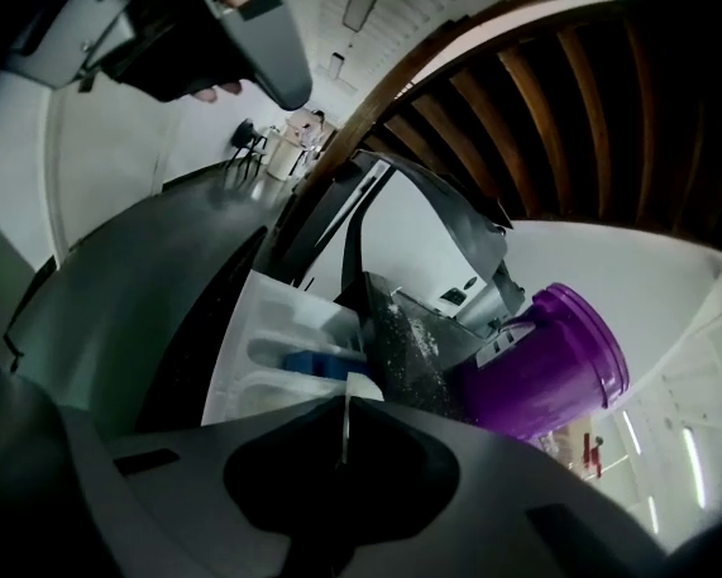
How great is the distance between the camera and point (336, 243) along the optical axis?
0.587 m

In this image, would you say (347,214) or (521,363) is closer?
(521,363)

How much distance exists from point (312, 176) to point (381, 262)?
1179 mm

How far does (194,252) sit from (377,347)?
145.9 cm

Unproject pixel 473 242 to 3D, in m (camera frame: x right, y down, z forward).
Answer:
(0.278, -0.119, 0.435)

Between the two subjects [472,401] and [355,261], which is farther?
[355,261]

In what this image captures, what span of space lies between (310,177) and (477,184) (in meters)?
1.237

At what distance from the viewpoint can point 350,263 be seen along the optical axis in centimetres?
53.8

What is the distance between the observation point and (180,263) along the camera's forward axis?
2.944 feet

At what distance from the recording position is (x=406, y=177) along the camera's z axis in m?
0.463

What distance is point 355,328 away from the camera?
25.5cm

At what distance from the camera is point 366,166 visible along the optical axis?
0.591m

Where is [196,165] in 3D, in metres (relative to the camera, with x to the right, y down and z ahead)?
(-1.783, -1.426, 1.509)

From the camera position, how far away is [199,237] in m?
1.133

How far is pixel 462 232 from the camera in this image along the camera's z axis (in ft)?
1.377

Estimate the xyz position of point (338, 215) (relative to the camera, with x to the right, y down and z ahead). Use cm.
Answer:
(-7.5, -24.8, 62.4)

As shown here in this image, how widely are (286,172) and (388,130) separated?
2841 millimetres

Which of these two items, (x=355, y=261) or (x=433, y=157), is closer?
(x=355, y=261)

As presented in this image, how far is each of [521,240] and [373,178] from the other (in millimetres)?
1409

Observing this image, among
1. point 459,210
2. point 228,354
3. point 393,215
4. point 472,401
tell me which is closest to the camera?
point 228,354

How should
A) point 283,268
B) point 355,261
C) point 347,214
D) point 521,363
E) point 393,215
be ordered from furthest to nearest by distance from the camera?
point 283,268 → point 347,214 → point 355,261 → point 393,215 → point 521,363

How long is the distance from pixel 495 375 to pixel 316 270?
572 mm

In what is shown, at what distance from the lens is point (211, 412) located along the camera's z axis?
0.082m
